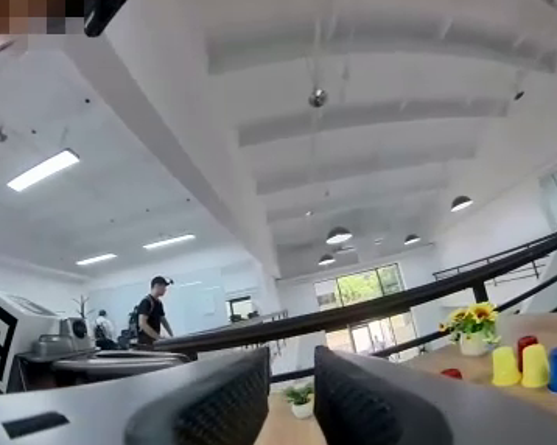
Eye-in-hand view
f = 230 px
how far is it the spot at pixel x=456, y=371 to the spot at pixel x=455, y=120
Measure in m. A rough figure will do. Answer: 5.2 m.
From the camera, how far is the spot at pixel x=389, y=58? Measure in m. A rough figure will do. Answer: 2.6 m.
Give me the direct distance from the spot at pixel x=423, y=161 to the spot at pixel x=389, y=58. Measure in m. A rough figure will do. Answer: 3.0 m.
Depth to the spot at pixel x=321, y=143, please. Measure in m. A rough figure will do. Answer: 4.1 m.
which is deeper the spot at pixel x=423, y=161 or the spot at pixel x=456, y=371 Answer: The spot at pixel x=423, y=161.
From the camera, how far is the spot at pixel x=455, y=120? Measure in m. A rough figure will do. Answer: 3.8 m.
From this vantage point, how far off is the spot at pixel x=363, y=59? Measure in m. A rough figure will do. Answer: 2.6 m.
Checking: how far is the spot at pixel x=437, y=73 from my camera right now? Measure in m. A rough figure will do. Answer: 2.8 m.
